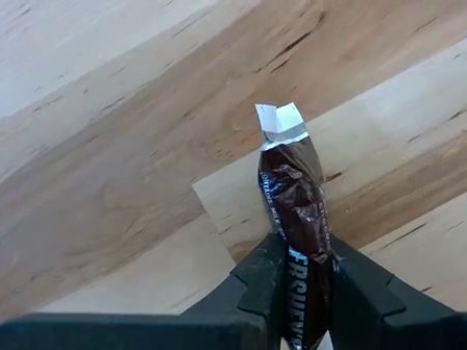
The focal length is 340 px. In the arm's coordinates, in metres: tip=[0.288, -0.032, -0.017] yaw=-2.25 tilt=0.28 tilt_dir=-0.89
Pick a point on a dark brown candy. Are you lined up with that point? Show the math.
Dark brown candy: at (293, 198)
Where the gripper would land: (307, 249)
Gap right in the picture ≈ -0.007 m
Gap up in the picture ≈ 0.019 m
Picture right, in the arm's axes = (cos(yaw), sin(yaw)) = (cos(-2.25), sin(-2.25)) = (-0.628, -0.778)
Picture up, in the arm's axes = (-sin(yaw), cos(yaw)) = (0.778, -0.628)
Move = gap right × picture right + gap up × picture up = -0.007 × (-0.628, -0.778) + 0.019 × (0.778, -0.628) = (0.019, -0.006) m
Goal = tip + move = (0.288, -0.032) + (0.019, -0.006) = (0.307, -0.038) m
Distance to move = √(0.019² + (-0.006)²) = 0.01992 m
Lined up (within 0.02 m)? 0.01992 < 0.02, so yes
